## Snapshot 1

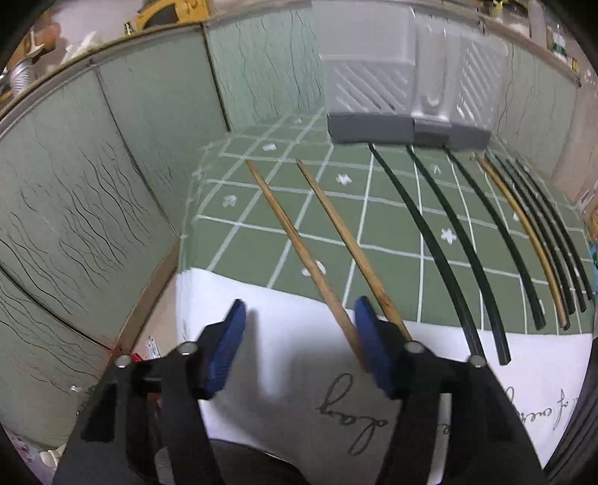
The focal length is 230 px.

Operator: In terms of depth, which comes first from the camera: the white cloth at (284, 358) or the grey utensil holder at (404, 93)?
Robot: The white cloth.
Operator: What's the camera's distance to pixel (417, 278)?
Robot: 13.7 cm.
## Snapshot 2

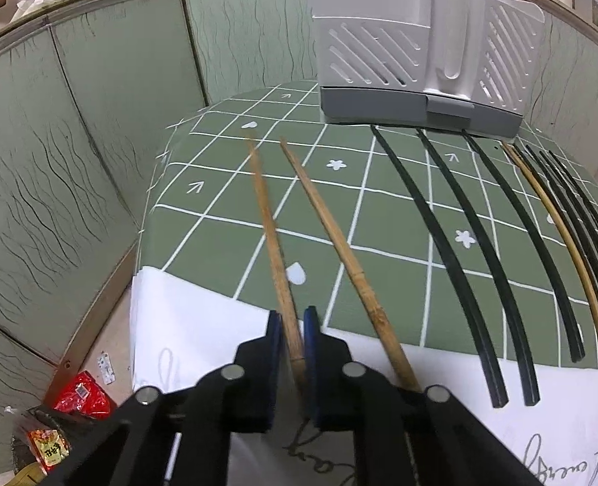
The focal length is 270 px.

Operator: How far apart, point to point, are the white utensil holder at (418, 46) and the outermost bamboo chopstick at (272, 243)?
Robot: 21.7 cm.
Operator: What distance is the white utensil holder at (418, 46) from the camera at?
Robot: 18.2 cm.
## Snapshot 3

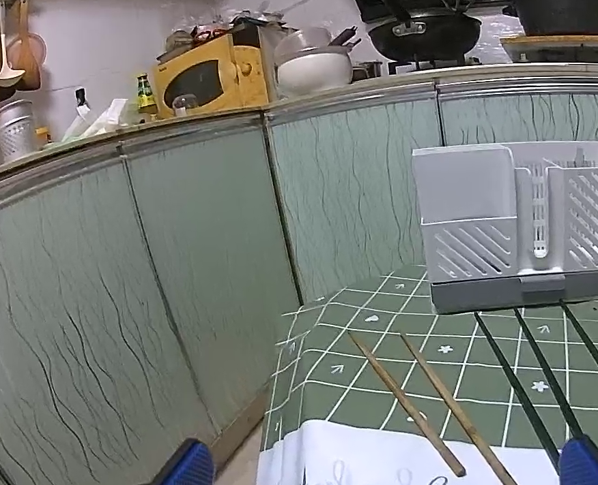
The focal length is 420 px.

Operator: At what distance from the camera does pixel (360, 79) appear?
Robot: 116.4 cm.
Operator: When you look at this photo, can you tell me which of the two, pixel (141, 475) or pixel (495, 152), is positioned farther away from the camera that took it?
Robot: Pixel (141, 475).
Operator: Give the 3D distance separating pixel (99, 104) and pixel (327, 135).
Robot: 81.8 cm.
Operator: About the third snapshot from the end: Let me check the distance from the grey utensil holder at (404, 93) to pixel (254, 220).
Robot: 21.5 cm.
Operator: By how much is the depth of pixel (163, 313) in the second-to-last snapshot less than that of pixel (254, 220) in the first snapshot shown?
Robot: 5.6 cm.
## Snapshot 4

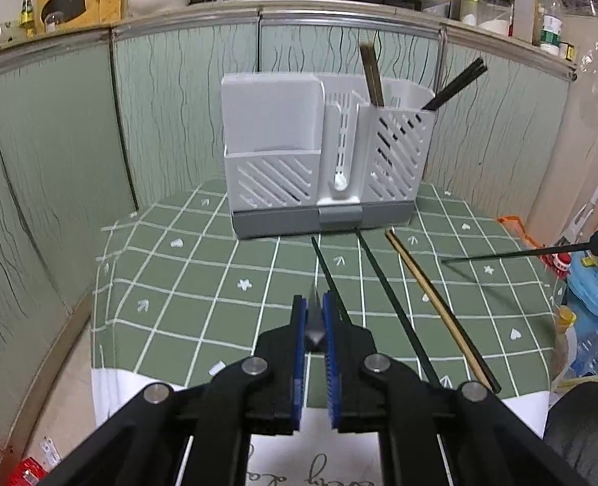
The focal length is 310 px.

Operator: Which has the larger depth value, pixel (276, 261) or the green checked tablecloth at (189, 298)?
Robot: Pixel (276, 261).
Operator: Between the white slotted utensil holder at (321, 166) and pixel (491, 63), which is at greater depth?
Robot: Pixel (491, 63).
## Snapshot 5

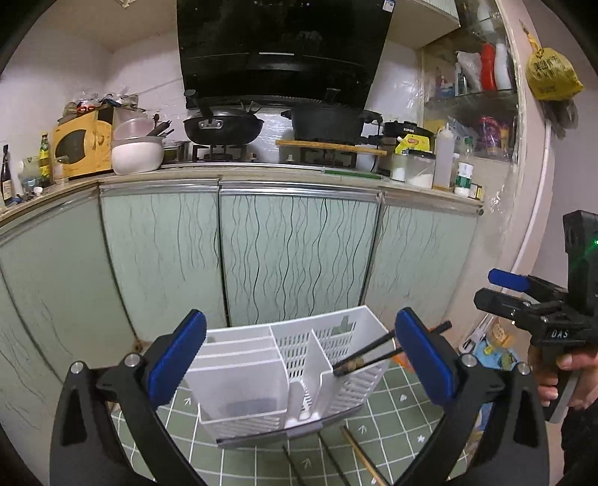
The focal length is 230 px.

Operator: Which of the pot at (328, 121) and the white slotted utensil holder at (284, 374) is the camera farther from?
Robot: The pot.
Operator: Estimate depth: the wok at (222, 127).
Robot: 67.6 cm.
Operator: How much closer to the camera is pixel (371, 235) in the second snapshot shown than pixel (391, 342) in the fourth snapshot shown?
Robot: 11.2 cm.
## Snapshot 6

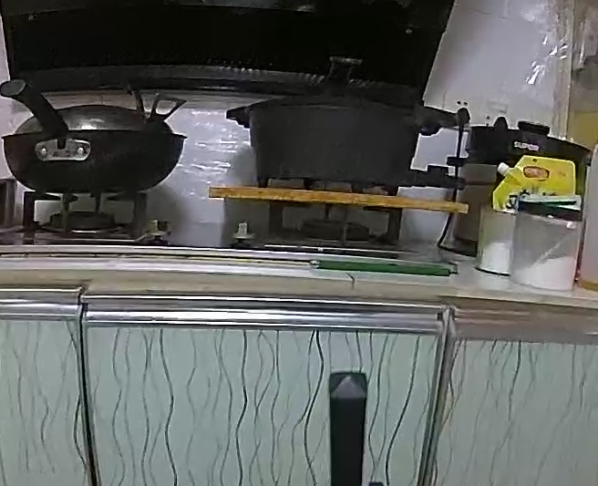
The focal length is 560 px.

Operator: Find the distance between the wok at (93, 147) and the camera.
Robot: 80.2 cm.
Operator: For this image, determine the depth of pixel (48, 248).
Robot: 71.3 cm.
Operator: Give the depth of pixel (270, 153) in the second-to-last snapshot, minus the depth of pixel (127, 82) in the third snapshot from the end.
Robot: 36.4 cm.
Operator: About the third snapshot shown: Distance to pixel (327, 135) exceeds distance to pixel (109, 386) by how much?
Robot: 34.4 cm.
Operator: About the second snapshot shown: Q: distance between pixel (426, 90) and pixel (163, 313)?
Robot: 28.3 cm.
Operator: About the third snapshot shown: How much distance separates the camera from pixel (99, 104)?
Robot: 125.6 cm.
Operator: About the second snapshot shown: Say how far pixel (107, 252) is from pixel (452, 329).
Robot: 73.7 cm.
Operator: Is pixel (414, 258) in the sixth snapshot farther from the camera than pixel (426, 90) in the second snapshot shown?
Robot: Yes.
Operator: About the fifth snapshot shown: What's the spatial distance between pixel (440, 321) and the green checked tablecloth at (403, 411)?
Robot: 68.5 cm.
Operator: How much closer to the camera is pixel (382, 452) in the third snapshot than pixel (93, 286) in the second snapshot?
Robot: 27.3 cm.
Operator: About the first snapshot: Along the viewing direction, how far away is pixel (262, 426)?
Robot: 9.2 cm.
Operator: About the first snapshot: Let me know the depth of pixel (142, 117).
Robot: 45.1 cm.
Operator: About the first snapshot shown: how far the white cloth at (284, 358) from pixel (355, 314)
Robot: 4.6 cm.
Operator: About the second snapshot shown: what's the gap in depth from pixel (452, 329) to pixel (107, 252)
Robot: 46.7 cm.
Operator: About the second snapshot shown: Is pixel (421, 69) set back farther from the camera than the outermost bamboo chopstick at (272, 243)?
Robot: Yes.
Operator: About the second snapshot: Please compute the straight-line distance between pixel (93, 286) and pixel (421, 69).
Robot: 77.1 cm.
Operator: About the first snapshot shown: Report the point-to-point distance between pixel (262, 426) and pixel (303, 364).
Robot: 4.3 cm.
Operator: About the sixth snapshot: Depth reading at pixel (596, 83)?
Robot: 112.3 cm.
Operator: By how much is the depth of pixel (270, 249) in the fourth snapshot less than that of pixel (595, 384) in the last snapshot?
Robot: 33.9 cm.
